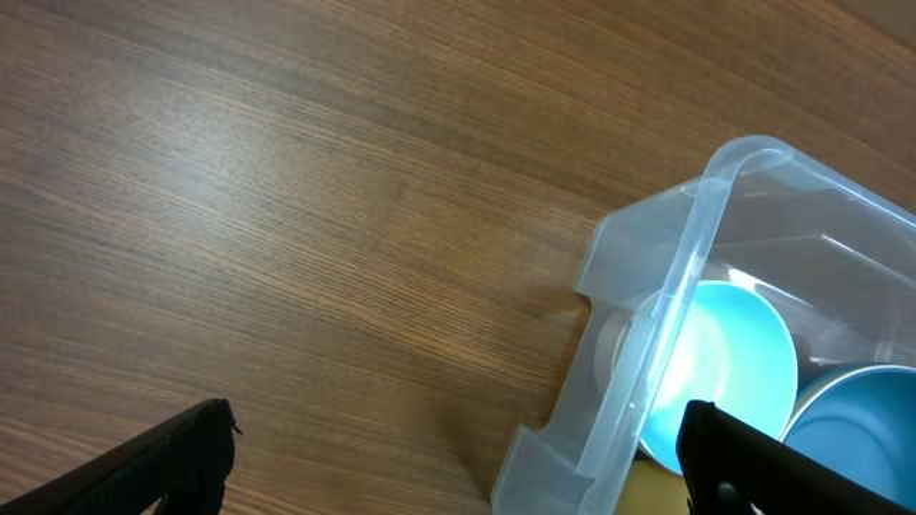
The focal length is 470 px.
fingertip-to-blue bowl located at (850, 429) distance: 0.398m.
claw tip to the container located at (770, 226) distance: 0.266m.
